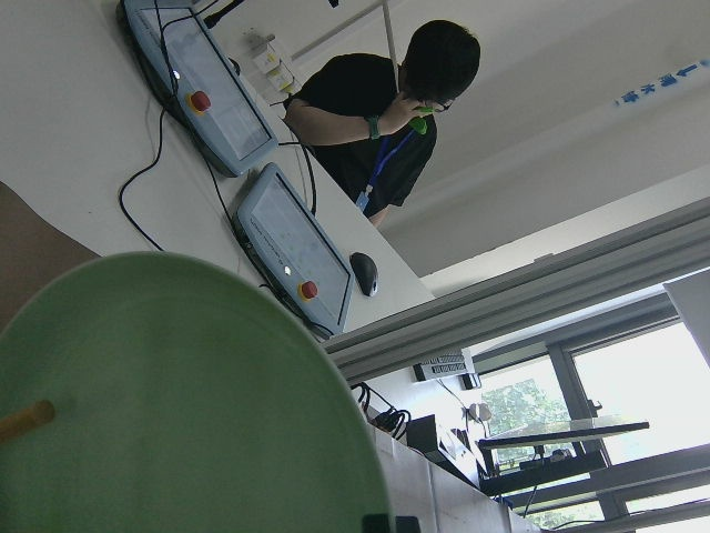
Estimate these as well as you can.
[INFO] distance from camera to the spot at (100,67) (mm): 681
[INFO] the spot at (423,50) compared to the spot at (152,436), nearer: spot at (152,436)
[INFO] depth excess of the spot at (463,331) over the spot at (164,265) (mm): 313
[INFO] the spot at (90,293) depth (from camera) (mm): 192
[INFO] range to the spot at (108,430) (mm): 198
